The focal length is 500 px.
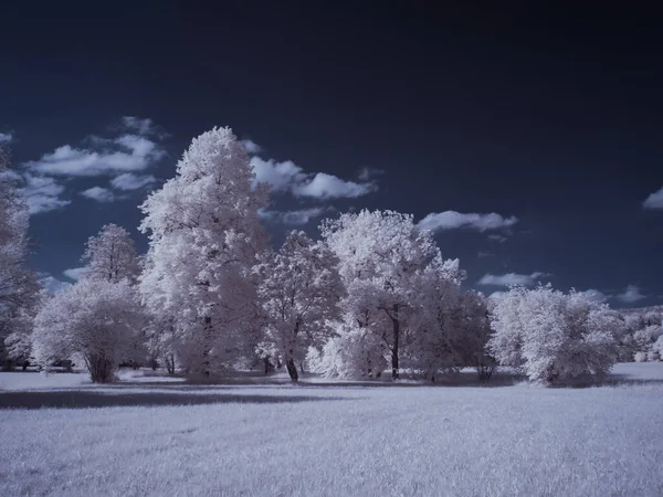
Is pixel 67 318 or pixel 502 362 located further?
pixel 502 362

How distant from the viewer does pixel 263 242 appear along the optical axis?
3416 centimetres

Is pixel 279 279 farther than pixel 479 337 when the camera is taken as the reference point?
No

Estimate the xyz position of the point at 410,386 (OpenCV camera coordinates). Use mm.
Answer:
(5280, 9194, 33250)

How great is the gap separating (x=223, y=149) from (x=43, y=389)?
57.9 feet

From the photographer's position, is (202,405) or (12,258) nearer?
(202,405)

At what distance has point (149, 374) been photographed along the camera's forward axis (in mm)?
48281

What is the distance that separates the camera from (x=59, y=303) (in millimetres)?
32656

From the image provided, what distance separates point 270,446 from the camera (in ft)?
30.8

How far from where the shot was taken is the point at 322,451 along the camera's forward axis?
8969 mm

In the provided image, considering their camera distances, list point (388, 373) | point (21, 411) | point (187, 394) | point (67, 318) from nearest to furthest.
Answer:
point (21, 411), point (187, 394), point (67, 318), point (388, 373)

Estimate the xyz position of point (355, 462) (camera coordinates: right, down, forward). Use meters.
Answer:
(0.39, 3.52, 8.18)

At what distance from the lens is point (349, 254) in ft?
145

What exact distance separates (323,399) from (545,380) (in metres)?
19.2

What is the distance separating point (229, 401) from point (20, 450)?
983 centimetres

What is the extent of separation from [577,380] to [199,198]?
28285 mm

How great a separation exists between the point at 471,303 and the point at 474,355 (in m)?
4.63

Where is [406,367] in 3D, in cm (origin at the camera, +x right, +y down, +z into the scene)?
(641, 1021, 4278)

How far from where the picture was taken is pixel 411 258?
41906mm

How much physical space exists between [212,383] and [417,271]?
62.8 feet

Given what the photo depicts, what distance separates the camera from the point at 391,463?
8.20 metres

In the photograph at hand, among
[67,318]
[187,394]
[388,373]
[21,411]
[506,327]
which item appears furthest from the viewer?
[388,373]

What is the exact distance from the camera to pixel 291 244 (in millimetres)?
36312
